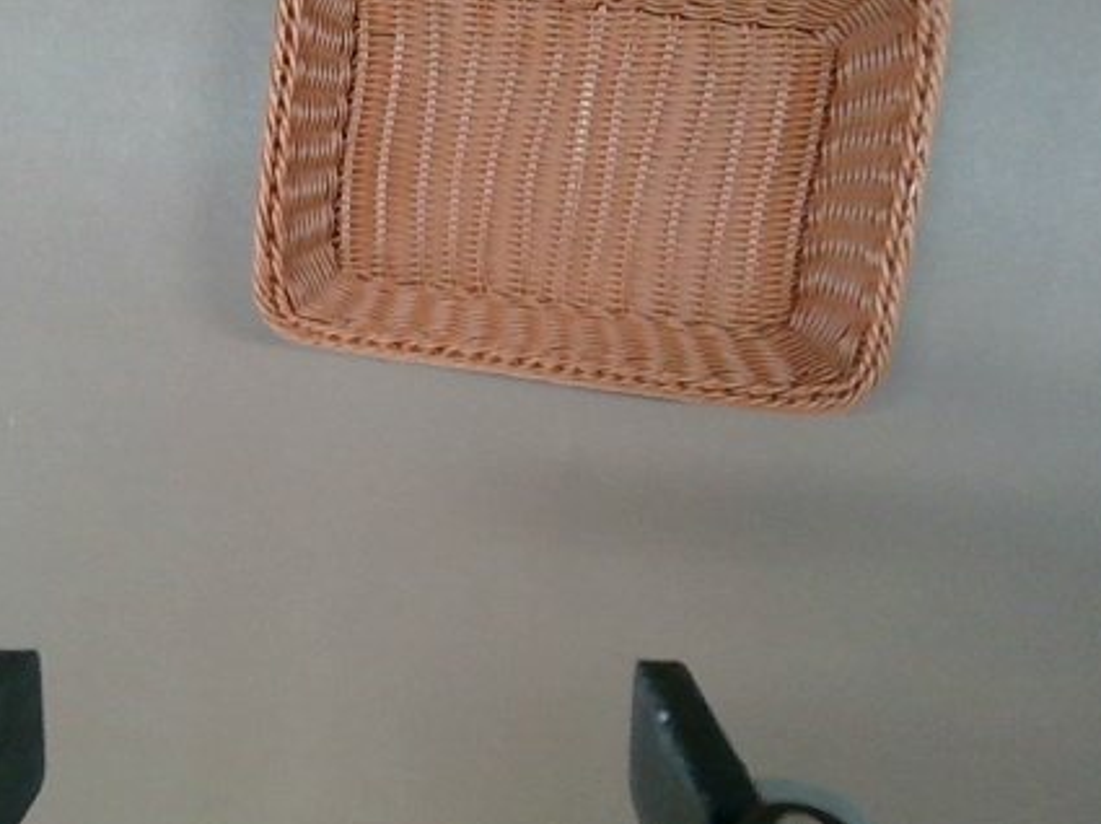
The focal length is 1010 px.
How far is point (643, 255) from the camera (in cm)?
59.3
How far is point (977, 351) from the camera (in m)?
0.592
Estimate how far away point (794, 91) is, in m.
0.575
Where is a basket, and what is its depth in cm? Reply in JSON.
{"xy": [610, 148], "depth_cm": 58.5}
